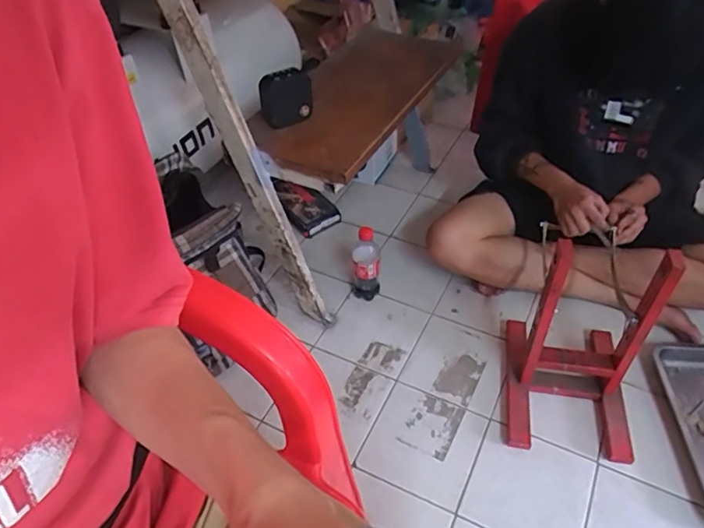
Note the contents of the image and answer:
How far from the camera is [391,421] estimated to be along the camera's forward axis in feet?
3.608

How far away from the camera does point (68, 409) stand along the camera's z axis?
318 mm

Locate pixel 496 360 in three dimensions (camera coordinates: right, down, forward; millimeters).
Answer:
(330, 219, 1215)

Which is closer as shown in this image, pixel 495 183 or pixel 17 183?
pixel 17 183

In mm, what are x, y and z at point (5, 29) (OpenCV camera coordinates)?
(-141, -95, 222)

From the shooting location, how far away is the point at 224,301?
1.667ft

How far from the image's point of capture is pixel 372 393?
3.777 ft

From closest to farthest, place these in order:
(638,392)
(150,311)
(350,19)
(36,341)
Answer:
(36,341) < (150,311) < (638,392) < (350,19)

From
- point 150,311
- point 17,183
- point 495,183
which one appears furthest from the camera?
point 495,183

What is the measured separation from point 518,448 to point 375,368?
339mm

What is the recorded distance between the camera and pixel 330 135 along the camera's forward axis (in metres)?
1.135

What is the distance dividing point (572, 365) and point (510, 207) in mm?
470

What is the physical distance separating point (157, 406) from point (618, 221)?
1154mm

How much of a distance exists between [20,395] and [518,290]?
1214 millimetres

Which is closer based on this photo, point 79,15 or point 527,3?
point 79,15

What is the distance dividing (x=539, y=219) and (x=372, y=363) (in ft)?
1.741

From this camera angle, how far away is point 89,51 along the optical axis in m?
0.267

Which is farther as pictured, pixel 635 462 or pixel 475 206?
pixel 475 206

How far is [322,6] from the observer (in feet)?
8.700

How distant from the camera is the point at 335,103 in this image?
1.248m

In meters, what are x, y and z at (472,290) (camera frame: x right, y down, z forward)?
(0.314, 0.068, 1.390)

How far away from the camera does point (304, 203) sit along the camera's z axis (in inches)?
64.49

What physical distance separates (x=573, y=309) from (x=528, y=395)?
38.3 cm
